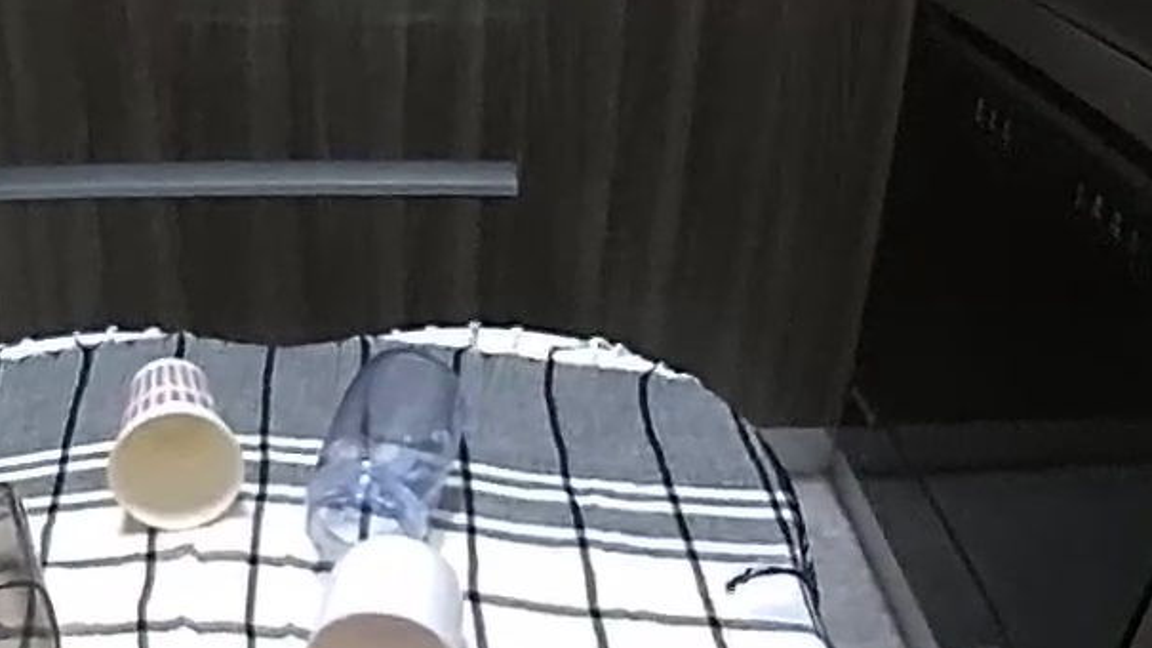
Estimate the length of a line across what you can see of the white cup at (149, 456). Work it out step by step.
Physical size ≈ 7.1 cm
Edges: (109, 476), (224, 420)
Size in pixels = √((224 - 109)² + (476 - 420)²) = 128 px
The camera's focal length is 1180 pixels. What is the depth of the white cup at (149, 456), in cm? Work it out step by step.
Distance from the camera = focal length · physical size / size in pixels = 1180 · 7.1 / 128 = 65.5 cm
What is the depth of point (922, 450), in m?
1.121
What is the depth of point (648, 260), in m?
1.282
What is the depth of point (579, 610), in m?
0.582
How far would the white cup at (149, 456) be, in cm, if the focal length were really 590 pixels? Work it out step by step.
Distance from the camera = focal length · physical size / size in pixels = 590 · 7.1 / 128 = 32.7 cm
